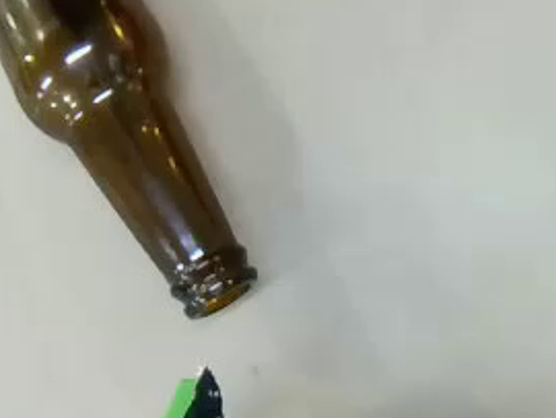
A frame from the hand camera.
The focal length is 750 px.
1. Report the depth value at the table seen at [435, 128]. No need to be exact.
24 cm or so.
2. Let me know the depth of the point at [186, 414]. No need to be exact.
It's about 13 cm away.
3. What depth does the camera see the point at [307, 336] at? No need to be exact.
25 cm, roughly.
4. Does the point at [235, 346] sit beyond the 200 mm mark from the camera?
yes
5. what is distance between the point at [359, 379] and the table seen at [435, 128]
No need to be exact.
That's roughly 9 cm.
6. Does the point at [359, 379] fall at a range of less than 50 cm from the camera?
yes
